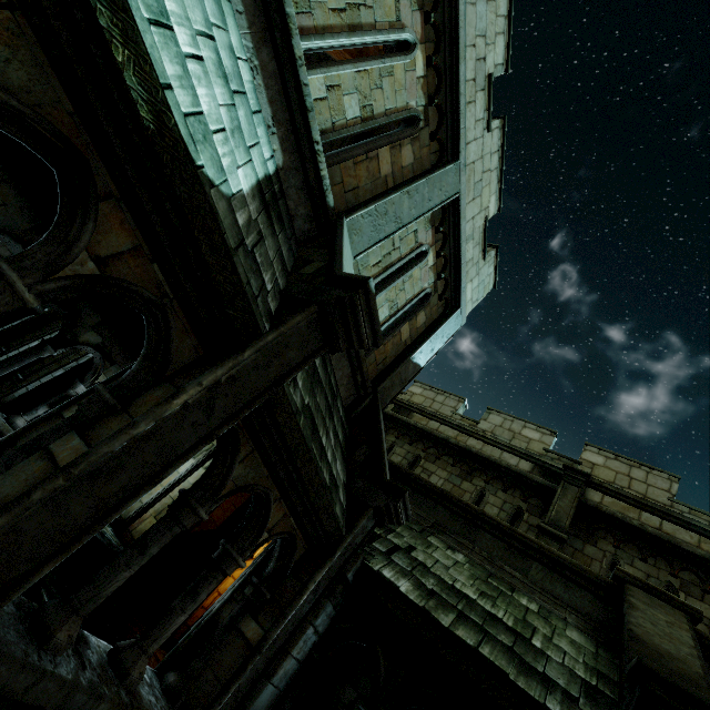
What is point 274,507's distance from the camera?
3.96 meters

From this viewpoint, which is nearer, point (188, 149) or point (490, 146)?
point (188, 149)

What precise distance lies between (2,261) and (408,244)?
19.0ft

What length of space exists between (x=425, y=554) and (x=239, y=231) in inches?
207

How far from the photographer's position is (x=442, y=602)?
4.51 m

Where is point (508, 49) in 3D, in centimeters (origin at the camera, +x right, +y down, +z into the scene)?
(303, -603, 701)

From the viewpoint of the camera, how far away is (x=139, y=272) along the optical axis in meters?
2.32

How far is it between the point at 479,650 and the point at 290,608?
7.10 feet

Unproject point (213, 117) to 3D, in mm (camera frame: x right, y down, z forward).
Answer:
(-973, -1637, 2441)

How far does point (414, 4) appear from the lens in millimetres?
5137

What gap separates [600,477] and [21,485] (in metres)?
11.9

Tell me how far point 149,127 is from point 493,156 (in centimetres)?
782

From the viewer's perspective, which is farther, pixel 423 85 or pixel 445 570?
pixel 423 85

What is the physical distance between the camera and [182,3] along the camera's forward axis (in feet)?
7.32

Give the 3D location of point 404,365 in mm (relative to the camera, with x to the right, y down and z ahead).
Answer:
(1010, 216, 7266)

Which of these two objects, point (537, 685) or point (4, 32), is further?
point (537, 685)

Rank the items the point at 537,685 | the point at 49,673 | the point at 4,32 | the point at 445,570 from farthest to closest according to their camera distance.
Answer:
the point at 445,570 > the point at 537,685 > the point at 49,673 > the point at 4,32

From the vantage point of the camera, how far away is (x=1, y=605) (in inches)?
74.7

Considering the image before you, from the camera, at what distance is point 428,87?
19.3ft

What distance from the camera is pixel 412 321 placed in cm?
752

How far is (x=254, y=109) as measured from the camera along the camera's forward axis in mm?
3422

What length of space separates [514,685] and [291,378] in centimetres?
422

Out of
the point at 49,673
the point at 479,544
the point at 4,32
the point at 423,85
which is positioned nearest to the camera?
the point at 4,32
